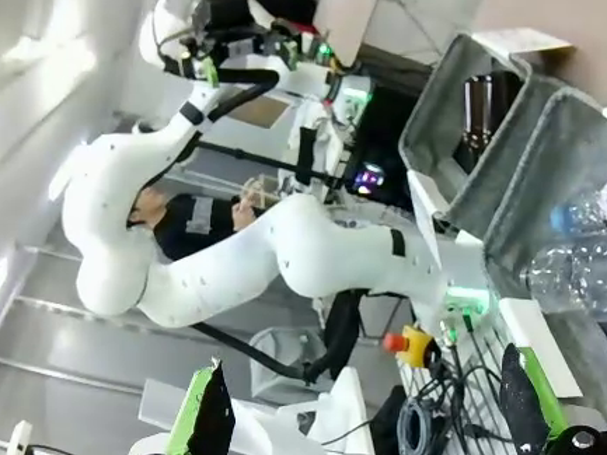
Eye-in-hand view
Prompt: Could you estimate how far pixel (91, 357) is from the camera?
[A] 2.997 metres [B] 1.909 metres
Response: A

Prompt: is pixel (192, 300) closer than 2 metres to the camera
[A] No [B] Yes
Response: B

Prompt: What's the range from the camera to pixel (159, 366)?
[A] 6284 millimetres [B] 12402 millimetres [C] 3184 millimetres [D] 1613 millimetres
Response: C

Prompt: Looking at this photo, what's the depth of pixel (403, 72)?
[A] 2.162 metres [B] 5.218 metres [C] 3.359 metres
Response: A

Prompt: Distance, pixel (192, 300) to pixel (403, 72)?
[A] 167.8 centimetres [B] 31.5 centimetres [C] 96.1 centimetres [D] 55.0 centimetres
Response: A

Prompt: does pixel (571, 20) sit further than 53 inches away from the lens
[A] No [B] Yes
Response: A

